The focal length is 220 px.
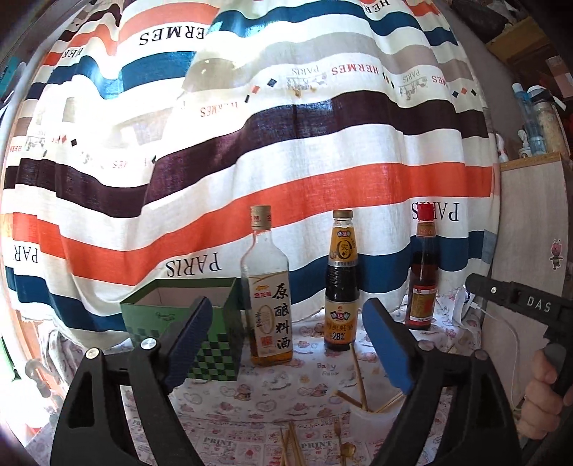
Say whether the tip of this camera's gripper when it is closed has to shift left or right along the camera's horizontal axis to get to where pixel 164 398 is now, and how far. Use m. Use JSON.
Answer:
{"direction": "left", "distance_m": 0.035}

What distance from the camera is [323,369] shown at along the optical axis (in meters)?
0.311

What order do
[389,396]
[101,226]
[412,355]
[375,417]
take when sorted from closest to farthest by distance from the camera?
1. [412,355]
2. [375,417]
3. [389,396]
4. [101,226]

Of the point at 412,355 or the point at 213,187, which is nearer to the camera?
the point at 412,355

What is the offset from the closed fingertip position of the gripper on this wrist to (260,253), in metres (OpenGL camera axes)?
(-0.036, 0.014, -0.181)

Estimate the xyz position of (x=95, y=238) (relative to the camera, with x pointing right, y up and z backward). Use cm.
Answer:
(-36.2, 0.3, -30.4)

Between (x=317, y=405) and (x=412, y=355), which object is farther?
(x=317, y=405)

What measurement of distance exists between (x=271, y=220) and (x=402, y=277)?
0.802 feet

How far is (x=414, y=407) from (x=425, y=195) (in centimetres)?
43.7

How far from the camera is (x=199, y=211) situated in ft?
1.192

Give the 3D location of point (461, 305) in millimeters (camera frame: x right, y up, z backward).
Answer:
(385, -144, -352)

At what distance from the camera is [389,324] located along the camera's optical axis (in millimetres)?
80

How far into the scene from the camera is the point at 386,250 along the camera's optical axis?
1.047 feet

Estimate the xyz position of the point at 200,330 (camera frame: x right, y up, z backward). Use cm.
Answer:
(-3.9, -4.1, -8.9)

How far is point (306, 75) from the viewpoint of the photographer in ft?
1.026

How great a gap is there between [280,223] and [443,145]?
1.107ft

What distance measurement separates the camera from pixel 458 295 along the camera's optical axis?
0.362 metres

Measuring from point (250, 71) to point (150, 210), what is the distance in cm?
30.4

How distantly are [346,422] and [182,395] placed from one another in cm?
31.2

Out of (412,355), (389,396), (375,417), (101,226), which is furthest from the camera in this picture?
(101,226)

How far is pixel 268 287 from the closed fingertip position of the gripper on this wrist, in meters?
0.179

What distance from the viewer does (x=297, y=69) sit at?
1.006ft

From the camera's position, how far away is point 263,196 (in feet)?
1.113

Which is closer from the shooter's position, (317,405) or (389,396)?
(389,396)

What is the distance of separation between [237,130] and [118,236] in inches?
11.85

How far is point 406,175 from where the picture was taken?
0.354 m

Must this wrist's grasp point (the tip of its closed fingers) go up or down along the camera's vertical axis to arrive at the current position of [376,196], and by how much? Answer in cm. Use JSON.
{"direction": "up", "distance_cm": 10.0}
